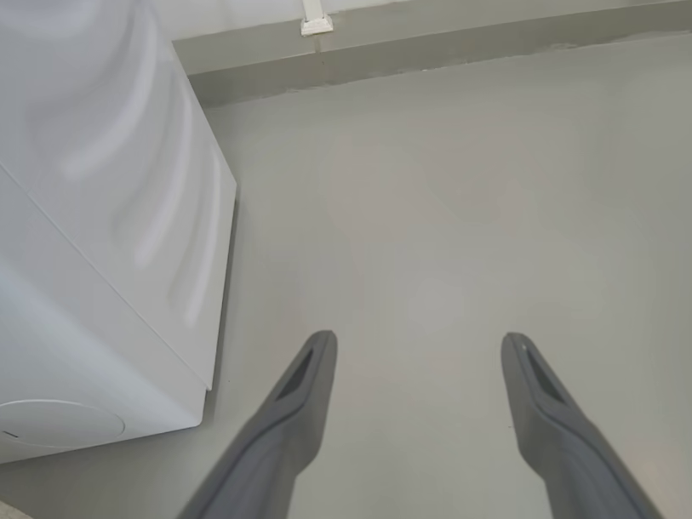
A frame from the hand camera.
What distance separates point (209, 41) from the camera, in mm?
955

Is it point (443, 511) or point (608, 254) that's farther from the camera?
point (608, 254)

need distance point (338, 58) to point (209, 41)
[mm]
307

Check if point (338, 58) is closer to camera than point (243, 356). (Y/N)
N

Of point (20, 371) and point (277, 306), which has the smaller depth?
point (20, 371)

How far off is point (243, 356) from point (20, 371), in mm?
204

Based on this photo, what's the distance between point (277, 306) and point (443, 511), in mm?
291

